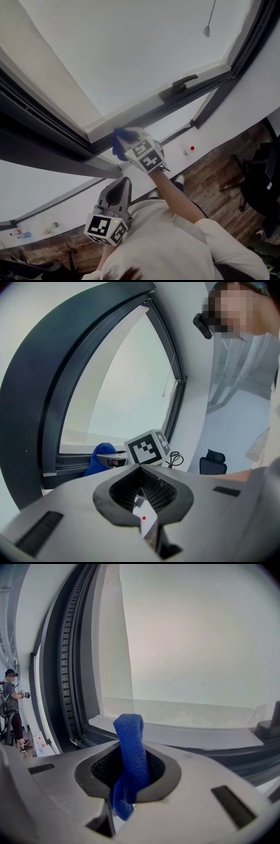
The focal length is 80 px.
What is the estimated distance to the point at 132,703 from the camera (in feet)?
0.530

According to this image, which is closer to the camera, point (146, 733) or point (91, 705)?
point (146, 733)

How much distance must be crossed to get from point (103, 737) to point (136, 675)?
124mm

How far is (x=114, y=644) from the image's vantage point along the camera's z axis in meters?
0.144

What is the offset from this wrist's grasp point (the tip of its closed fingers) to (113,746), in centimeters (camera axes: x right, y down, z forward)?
(-0.9, -0.2, -2.2)

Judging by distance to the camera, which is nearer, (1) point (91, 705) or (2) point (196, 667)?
(2) point (196, 667)

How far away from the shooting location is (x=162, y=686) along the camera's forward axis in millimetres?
135

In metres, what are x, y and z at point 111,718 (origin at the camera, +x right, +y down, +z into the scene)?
(-0.064, 0.033, 0.179)

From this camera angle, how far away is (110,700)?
178 mm

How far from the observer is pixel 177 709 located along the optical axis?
13.6cm

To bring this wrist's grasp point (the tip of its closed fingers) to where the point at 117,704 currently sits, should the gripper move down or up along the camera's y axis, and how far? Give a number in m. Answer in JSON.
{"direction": "up", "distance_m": 0.050}

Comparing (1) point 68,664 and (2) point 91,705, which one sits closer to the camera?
(1) point 68,664

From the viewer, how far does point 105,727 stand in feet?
0.472

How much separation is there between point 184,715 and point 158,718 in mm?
46

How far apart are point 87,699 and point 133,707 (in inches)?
3.87

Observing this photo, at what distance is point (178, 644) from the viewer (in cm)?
10.9

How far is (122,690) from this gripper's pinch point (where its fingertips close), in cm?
9.7

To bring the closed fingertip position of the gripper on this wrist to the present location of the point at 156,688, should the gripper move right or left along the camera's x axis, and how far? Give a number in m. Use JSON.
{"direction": "right", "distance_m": 0.049}

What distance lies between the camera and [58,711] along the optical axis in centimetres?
12.3

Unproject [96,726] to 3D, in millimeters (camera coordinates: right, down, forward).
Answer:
(-85, 45, 148)

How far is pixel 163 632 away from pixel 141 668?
0.072m

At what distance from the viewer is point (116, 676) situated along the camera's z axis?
159 mm

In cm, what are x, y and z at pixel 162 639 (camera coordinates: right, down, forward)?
(4.0, -10.6, 11.5)

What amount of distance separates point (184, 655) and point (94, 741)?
21.5 centimetres
